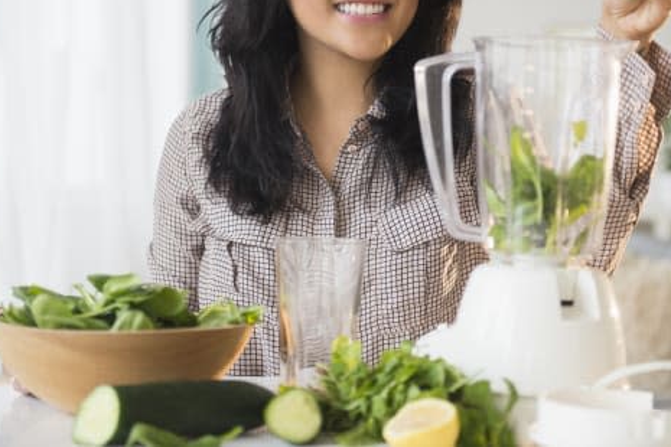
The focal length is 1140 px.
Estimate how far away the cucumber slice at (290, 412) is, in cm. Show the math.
Opposite edges: (264, 416), (322, 416)
Actual size ≈ 4.8 cm
Size in pixels = 322 − 264 = 58 px
Distance from the camera = focal length × actual size ÷ size in pixels = 1140 × 4.8 ÷ 58 = 94.3 cm
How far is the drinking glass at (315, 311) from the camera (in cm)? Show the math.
Opposite edges: (313, 236), (313, 384)
Actual size ≈ 13.2 cm
Size in pixels = 384 − 236 = 148 px
Distance from the camera = focal length × actual size ÷ size in pixels = 1140 × 13.2 ÷ 148 = 101.7 cm
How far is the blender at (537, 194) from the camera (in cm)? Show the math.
Opposite edges: (523, 37), (523, 395)
Actual size ≈ 32.4 cm
Size in pixels = 395 − 37 = 358 px
Distance from the camera = focal length × actual size ÷ size in pixels = 1140 × 32.4 ÷ 358 = 103.2 cm
